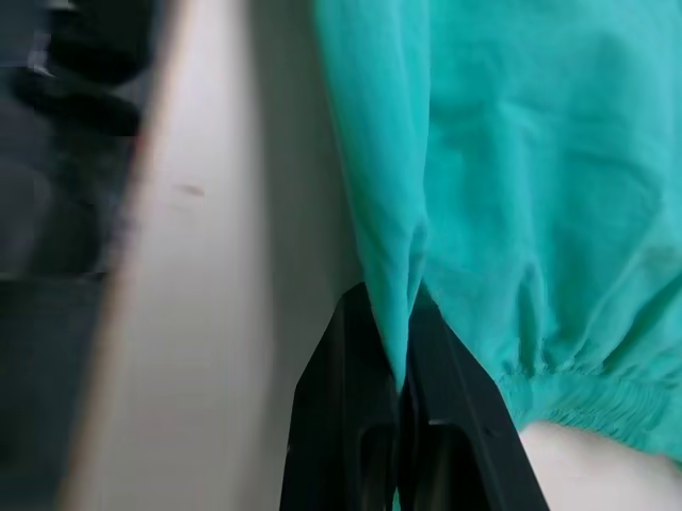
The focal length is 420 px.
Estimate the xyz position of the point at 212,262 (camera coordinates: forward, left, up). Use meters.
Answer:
(0.083, 0.024, -0.001)

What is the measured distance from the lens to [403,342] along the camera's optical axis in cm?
6.6

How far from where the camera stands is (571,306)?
107 mm

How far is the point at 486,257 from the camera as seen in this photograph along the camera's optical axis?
9.3 cm

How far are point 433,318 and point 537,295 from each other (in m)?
0.05

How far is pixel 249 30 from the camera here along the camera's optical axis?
0.09 meters

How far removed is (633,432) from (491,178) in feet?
0.33

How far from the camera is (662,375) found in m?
0.12

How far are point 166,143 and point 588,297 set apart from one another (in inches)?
4.11

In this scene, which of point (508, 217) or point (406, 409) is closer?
point (406, 409)

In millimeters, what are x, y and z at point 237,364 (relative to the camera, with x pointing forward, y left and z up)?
(85, 20, -22)

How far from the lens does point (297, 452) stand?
57mm

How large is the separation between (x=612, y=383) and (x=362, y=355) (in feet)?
0.32

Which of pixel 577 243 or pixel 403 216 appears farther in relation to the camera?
pixel 577 243

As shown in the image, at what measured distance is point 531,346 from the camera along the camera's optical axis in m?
0.10

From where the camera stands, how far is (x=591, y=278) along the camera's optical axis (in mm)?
104

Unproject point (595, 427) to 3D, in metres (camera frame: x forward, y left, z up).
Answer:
(0.128, -0.080, -0.053)

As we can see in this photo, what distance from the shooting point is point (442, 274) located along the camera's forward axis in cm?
9.0

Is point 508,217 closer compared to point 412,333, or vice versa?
point 412,333

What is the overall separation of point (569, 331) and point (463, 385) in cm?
6.1
